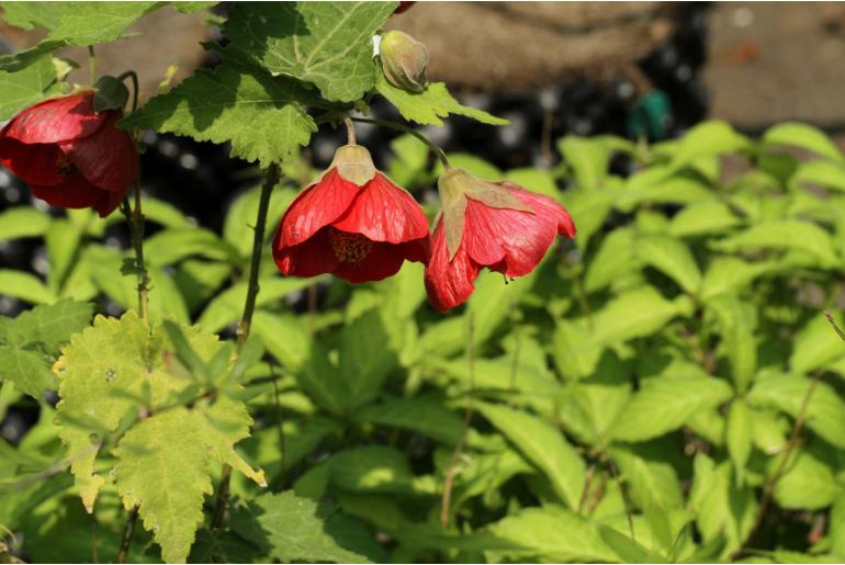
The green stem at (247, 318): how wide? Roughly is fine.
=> approx. 3 mm
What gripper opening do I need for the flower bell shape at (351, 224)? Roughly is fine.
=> approx. 47 mm
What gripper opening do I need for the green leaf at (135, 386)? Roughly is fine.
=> approx. 66 mm
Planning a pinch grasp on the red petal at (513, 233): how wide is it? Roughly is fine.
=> approx. 29 mm
